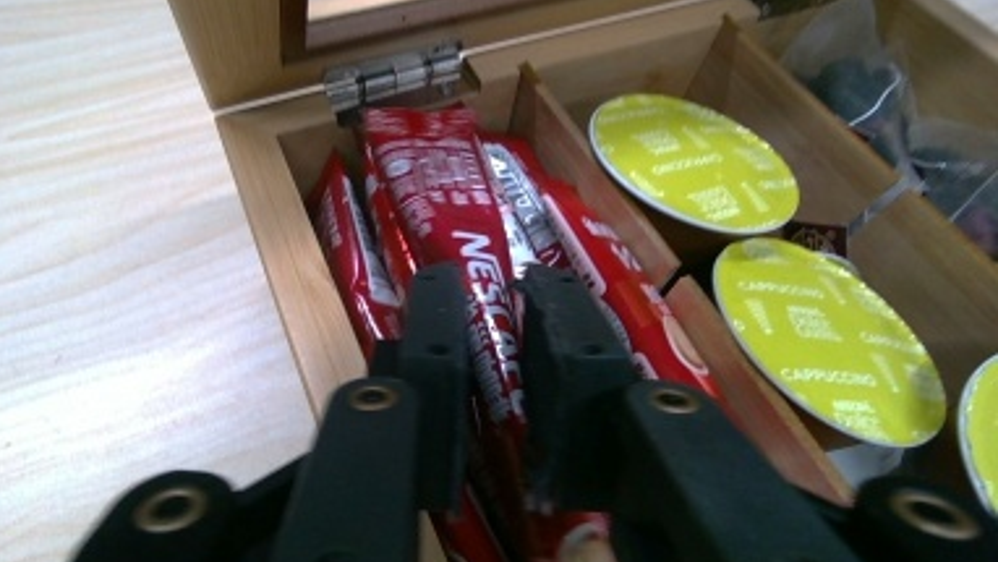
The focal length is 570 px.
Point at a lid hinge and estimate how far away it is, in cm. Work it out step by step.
Position in the image: (364, 82)
Edge pixels: (329, 97), (461, 64)
Size in pixels = sqrt((461 - 329)^2 + (97 - 64)^2) = 136 px
Real size ≈ 3.5 cm
Distance from the camera = focal length * real size / size in pixels = 570 * 3.5 / 136 = 14.7 cm
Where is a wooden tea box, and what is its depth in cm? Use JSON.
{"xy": [581, 37], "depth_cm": 15.7}
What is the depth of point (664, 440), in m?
0.062
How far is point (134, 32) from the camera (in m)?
0.263
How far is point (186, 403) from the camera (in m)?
0.175
